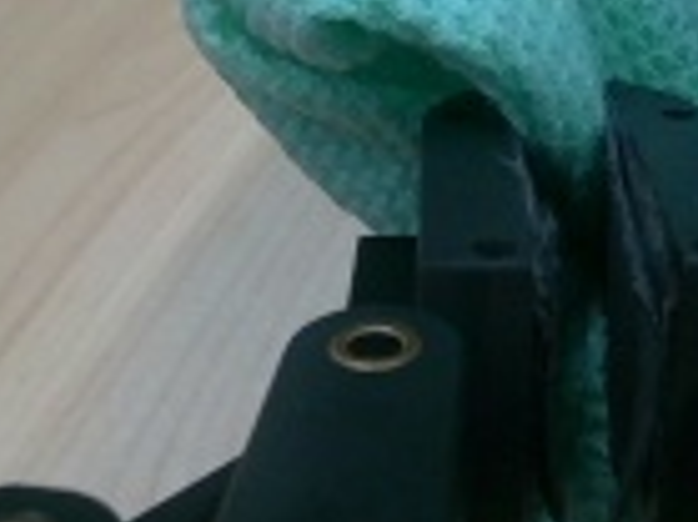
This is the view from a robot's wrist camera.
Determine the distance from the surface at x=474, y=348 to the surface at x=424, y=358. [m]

~0.010 meters.

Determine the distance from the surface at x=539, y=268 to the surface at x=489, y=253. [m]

~0.006 meters.

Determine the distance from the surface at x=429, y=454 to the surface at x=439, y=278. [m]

~0.019 meters.

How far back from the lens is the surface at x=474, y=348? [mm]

~81 millimeters.

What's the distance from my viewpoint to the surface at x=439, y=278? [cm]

~8.0 centimeters.

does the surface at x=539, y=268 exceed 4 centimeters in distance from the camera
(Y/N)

Y.

